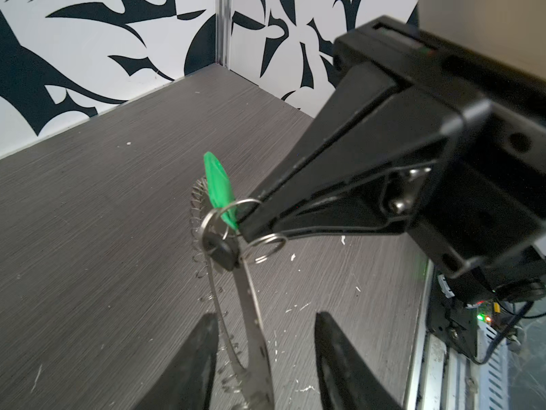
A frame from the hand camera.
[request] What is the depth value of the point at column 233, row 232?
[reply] 0.096 metres
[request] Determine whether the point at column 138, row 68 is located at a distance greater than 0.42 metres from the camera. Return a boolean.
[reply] true
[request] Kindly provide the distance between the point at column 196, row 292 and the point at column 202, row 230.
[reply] 0.270 metres
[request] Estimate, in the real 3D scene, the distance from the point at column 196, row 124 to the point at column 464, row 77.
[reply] 0.524 metres
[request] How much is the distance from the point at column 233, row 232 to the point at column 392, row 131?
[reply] 0.067 metres
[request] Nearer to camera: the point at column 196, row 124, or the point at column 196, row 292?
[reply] the point at column 196, row 292
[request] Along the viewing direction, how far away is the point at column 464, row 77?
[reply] 0.079 metres
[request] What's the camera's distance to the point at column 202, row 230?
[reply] 0.092 metres
